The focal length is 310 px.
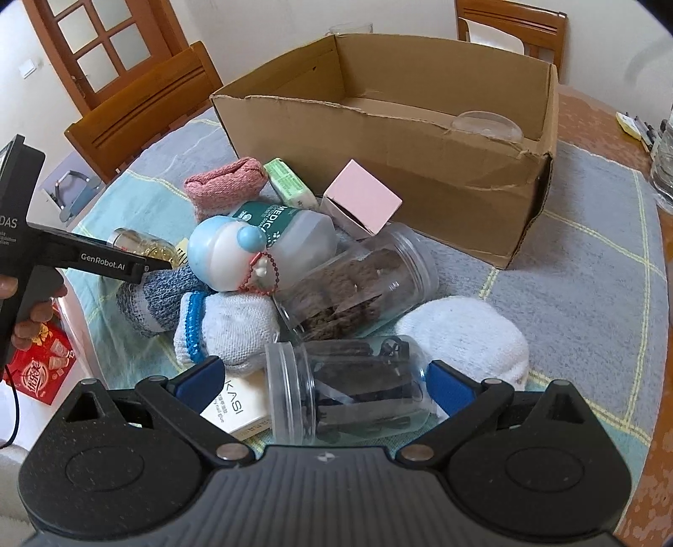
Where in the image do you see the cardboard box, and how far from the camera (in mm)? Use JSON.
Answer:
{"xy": [379, 139], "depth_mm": 179}

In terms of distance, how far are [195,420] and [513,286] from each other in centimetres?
21.3

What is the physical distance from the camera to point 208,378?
0.108m

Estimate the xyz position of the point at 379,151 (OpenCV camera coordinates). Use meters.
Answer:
(0.034, -0.089, 0.187)

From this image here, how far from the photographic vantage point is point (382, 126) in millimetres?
168

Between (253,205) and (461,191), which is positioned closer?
(461,191)

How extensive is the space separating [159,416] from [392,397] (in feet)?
0.326

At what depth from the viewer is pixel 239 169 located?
0.232 meters

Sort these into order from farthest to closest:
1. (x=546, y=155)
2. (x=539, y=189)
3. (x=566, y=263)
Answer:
1. (x=566, y=263)
2. (x=539, y=189)
3. (x=546, y=155)

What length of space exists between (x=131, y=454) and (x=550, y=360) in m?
0.220

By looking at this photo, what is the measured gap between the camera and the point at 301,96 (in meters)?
0.333

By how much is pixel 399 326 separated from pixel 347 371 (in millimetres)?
52

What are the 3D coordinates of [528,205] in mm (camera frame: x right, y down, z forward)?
(117, -48, 148)

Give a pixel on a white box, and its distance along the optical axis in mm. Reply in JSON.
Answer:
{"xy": [240, 408], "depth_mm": 167}

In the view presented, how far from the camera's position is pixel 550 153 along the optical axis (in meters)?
0.118

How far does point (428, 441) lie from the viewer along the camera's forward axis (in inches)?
2.37

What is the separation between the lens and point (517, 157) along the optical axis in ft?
0.419

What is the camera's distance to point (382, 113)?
34.7 centimetres

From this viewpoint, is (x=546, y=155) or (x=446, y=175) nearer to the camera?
(x=546, y=155)
